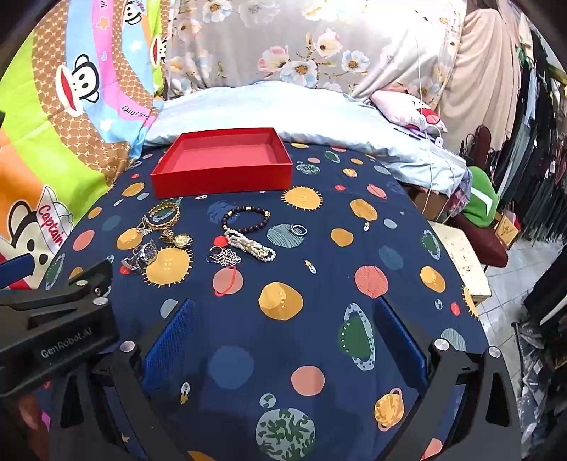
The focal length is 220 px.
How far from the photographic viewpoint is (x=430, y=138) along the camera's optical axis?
35.00 inches

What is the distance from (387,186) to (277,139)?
0.27m

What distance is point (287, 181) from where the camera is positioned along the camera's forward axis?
0.37m

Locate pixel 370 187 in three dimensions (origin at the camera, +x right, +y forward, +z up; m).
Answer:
(0.179, 0.426, 0.106)

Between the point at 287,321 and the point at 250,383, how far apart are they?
0.07m

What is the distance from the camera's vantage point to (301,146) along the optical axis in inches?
21.35

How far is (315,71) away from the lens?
3.307ft

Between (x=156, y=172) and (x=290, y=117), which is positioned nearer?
(x=156, y=172)

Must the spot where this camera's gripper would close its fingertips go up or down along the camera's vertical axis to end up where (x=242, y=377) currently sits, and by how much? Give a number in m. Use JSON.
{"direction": "down", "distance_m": 0.086}

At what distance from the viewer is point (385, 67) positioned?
0.90m

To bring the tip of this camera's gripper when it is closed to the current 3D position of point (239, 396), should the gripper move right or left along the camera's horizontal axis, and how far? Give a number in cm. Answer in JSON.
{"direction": "left", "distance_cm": 4.0}

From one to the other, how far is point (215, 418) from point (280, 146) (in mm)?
456

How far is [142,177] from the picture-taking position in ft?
1.30

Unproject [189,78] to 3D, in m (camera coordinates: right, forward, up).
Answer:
(-0.572, 0.966, 0.962)

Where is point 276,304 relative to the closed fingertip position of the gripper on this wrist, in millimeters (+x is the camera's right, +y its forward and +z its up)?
(-9, 93, -32)

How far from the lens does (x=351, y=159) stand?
0.53 m

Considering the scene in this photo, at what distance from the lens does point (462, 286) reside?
250 mm

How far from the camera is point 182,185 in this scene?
0.33 meters

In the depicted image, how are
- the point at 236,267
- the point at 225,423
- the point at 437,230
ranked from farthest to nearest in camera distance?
1. the point at 437,230
2. the point at 236,267
3. the point at 225,423

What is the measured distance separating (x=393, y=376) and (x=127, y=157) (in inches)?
26.84

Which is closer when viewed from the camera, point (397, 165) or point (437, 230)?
point (397, 165)

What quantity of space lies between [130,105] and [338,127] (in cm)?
72.4

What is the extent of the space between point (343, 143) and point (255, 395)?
2.002 feet

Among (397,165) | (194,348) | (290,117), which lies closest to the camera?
(194,348)

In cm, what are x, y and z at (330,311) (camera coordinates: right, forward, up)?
(4.8, 22.1, -7.7)

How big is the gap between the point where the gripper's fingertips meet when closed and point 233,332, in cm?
9.9
